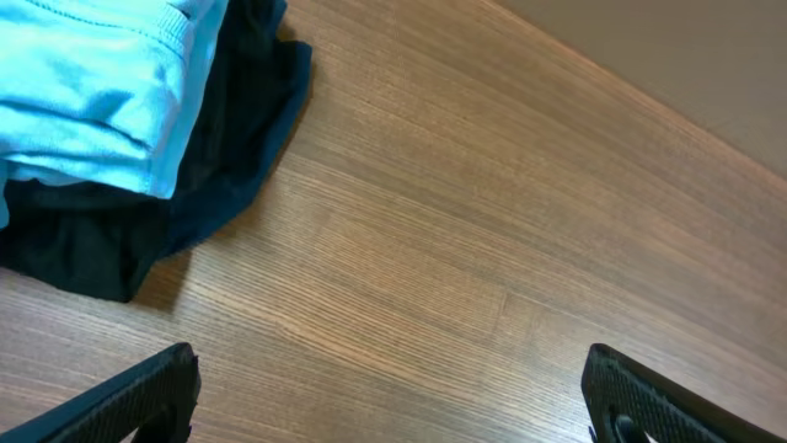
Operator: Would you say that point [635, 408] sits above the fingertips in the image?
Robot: No.
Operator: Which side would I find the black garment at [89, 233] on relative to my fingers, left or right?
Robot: Left.
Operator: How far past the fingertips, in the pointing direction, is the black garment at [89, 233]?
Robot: 11 centimeters.
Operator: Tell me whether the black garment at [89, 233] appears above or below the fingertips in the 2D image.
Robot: Above.
